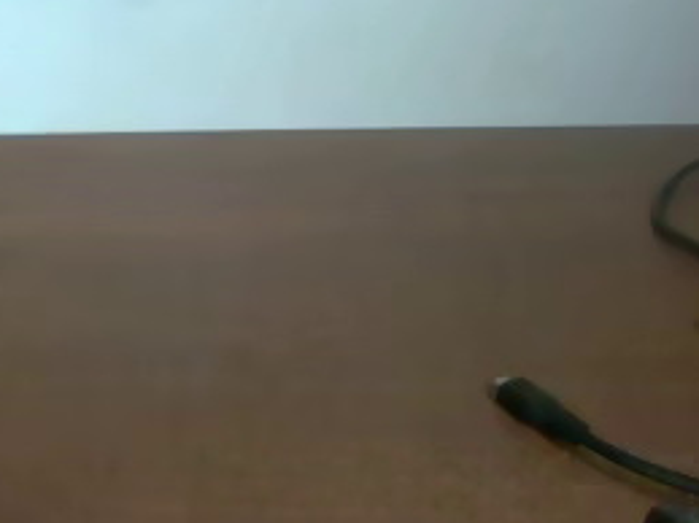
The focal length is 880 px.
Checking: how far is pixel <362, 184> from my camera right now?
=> About 56 centimeters.
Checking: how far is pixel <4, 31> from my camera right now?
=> About 57 centimeters.
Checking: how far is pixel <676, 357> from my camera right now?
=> About 42 centimeters.
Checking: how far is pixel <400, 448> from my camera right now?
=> About 36 centimeters.
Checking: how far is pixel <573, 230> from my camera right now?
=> About 51 centimeters.
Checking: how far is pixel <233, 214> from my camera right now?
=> About 52 centimeters.
